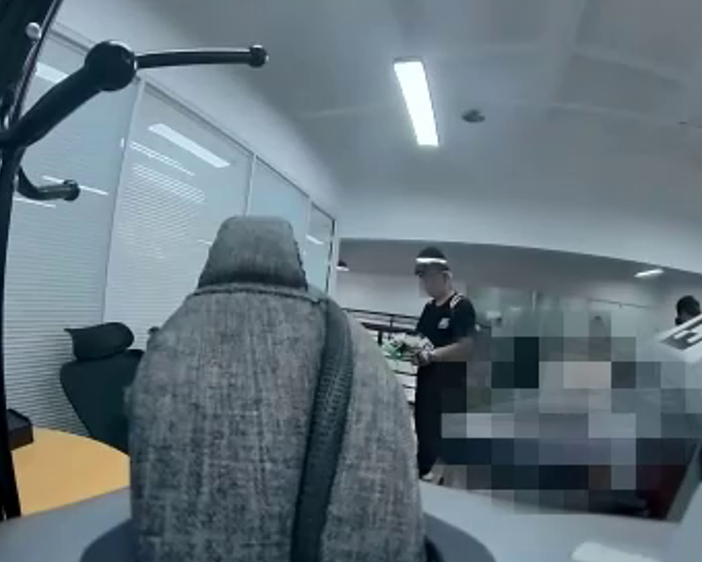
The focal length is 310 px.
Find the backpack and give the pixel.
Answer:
(265, 453)

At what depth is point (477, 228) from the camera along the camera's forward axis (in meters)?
3.790

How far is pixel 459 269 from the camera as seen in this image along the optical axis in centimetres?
482.1

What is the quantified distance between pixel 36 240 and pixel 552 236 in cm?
451.7

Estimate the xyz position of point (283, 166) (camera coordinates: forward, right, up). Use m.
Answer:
(2.700, -0.570, 1.044)

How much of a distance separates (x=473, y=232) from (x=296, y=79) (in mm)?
2594

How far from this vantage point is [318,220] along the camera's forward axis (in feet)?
11.649

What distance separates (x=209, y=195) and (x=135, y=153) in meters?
0.589

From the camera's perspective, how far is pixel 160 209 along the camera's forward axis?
1.456 metres

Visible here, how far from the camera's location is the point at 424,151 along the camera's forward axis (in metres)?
3.428

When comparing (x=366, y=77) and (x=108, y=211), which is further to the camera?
(x=366, y=77)

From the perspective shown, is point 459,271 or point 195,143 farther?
point 459,271

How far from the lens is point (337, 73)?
239.5cm

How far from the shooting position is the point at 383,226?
4.059m

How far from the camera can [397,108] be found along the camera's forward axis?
280.0 cm

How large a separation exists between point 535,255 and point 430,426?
9.806ft

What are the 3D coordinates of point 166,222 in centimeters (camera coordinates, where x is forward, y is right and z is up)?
(150.4, -99.5, 34.9)

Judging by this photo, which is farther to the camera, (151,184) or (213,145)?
(213,145)
